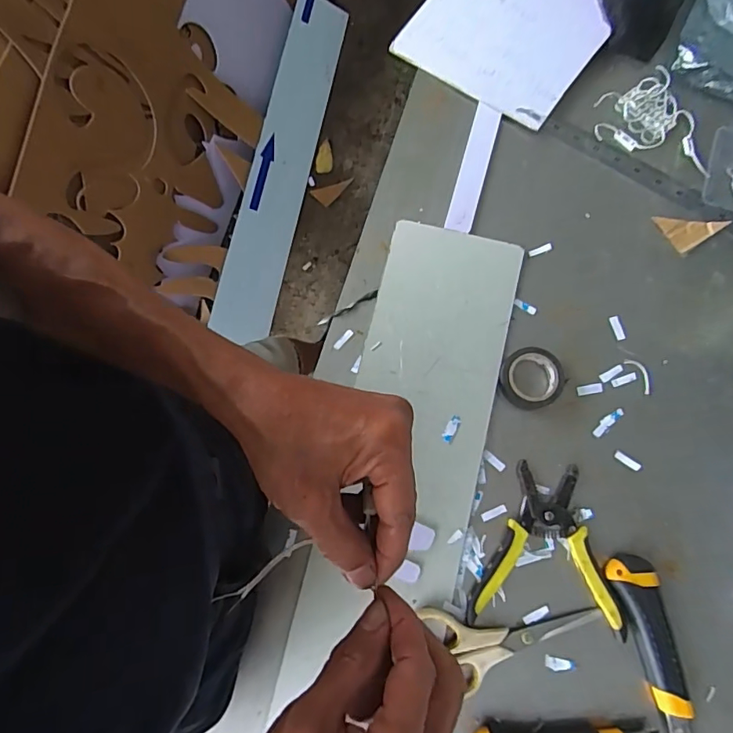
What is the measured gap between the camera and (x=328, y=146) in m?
1.426

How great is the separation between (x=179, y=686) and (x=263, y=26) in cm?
167.1

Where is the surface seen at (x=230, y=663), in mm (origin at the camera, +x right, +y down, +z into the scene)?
(-108, 235, 401)

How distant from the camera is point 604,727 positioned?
445 millimetres

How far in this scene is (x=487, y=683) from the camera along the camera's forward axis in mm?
459

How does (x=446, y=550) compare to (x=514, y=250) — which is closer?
(x=446, y=550)

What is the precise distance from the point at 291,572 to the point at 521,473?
0.786 ft

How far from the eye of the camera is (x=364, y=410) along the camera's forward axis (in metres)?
0.253

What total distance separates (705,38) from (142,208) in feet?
3.391

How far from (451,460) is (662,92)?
47.5cm

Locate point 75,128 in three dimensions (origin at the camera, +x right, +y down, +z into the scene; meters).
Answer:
(-0.529, -0.432, 0.922)

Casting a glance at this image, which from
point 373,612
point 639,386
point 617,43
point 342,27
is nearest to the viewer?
point 373,612

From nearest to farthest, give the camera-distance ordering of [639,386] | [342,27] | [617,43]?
[639,386], [617,43], [342,27]

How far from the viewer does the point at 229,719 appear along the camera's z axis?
19.45 inches

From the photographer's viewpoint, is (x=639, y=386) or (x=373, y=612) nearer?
(x=373, y=612)

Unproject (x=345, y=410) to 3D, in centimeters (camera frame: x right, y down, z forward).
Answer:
(-1.0, 2.2, 25.2)

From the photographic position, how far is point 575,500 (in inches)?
19.26

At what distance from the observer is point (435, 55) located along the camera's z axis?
1.923 feet

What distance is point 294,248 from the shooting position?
53.90 inches

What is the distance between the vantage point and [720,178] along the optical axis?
55.6 cm

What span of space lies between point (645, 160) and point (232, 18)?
1347 mm

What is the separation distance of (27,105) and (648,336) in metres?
1.005

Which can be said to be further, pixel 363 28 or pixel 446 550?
pixel 363 28
